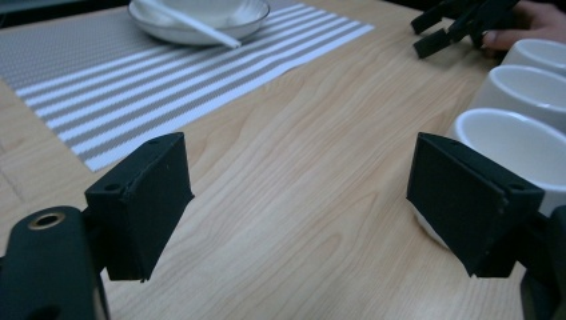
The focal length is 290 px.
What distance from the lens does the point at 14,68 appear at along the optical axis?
0.967 ft

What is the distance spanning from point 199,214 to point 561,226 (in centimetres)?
16.8

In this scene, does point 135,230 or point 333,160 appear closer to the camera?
point 135,230

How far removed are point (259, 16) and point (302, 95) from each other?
0.568ft

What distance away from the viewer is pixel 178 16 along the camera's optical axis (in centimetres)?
33.1

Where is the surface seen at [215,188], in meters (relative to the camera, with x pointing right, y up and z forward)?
(-0.046, -0.020, 0.200)

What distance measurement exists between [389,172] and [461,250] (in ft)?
0.49

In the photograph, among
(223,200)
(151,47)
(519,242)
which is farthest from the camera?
(151,47)

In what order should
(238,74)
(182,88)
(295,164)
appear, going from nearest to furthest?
(295,164) < (182,88) < (238,74)

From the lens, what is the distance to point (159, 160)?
81 mm

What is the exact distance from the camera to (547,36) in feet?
1.07

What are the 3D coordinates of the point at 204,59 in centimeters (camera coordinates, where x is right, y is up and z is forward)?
(-9.1, 11.8, 34.0)

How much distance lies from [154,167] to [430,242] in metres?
0.17

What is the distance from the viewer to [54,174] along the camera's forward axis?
199 millimetres

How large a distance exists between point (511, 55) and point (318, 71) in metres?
0.18

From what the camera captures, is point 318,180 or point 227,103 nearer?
point 318,180

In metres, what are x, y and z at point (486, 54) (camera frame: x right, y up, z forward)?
(0.290, 0.150, 0.405)

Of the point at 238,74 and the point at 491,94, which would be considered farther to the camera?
the point at 238,74

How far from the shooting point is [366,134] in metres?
0.26

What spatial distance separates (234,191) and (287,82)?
0.535 ft

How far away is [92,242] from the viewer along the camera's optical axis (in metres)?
0.06

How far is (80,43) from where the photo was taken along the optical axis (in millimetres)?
350

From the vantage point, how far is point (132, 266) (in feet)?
0.23
